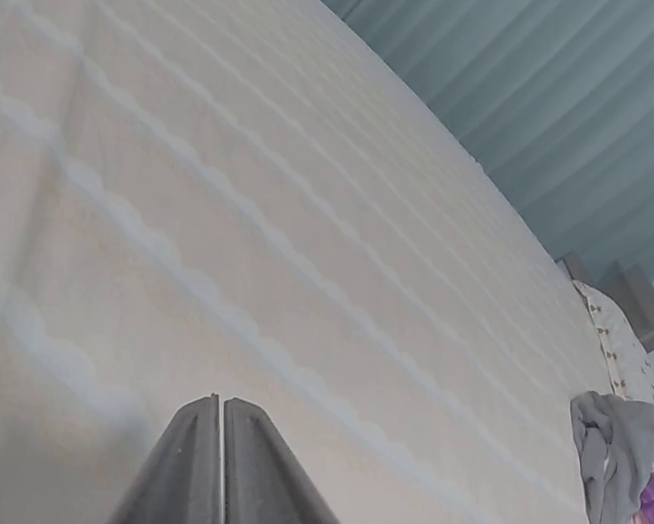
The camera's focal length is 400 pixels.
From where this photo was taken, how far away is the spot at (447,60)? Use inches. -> Approximately 49.9 in.
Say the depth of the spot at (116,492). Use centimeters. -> Approximately 12.3 cm.
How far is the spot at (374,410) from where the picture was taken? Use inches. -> Approximately 10.0 in.
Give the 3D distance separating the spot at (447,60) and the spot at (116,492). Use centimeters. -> Approximately 146.6 cm.
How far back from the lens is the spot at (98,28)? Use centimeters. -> Approximately 23.4 cm.
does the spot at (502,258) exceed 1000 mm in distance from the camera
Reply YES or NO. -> NO.
